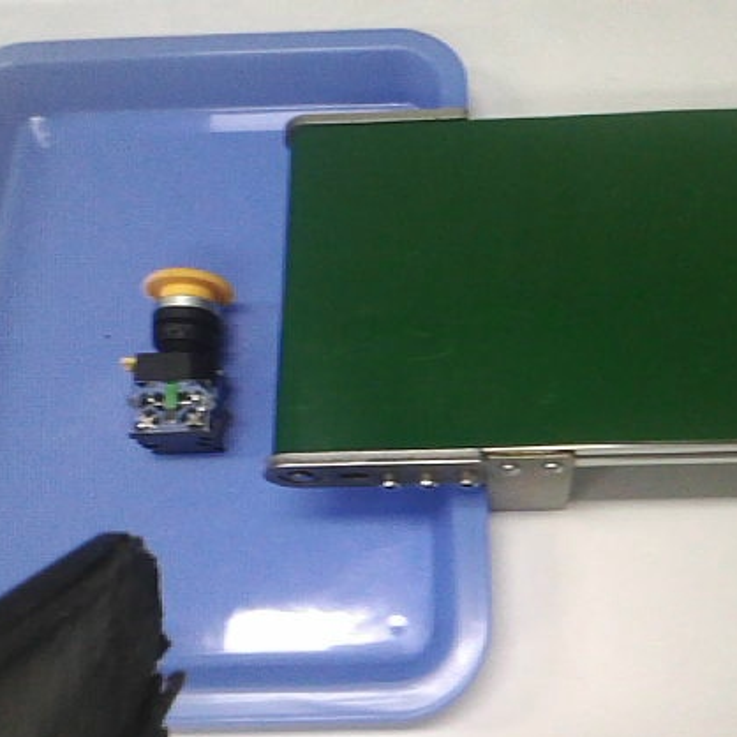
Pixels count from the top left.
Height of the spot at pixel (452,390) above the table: 2.6 inches
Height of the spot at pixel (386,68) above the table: 0.9 inches
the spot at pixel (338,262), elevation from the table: 2.6 inches
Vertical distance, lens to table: 14.2 inches
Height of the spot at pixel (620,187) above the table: 2.6 inches
